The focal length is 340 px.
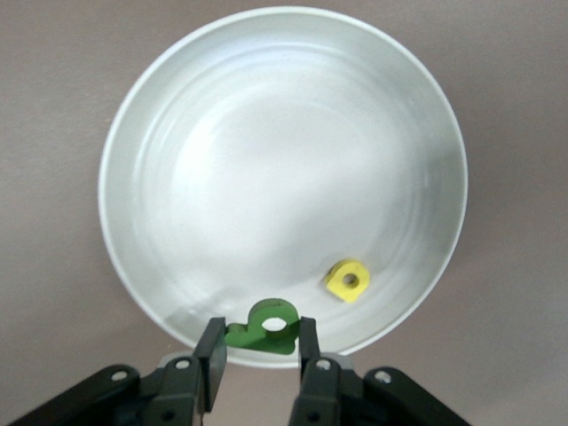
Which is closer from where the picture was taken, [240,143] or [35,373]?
[240,143]

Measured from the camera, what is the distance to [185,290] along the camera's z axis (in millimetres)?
205

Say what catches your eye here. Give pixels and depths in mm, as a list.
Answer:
- beige plate [266, 133]: 192 mm

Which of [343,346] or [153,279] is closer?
[153,279]

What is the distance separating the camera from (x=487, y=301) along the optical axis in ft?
0.803

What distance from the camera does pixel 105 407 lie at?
98 millimetres

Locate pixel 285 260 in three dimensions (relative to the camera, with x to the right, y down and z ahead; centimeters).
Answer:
(-0.1, 2.9, 21.4)

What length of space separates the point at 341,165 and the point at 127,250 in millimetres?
129

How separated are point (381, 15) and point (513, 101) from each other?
97mm

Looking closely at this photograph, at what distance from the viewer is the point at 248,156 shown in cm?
19.4

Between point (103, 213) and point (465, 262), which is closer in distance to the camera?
point (103, 213)

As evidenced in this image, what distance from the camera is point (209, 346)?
0.133 meters

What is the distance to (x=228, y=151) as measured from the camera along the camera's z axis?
0.192m

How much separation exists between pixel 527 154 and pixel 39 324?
329mm

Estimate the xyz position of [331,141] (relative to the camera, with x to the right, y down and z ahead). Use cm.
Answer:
(2.6, -4.2, 19.7)

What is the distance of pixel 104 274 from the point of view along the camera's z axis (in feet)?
0.692

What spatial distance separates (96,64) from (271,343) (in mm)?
168

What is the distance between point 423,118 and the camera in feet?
0.614
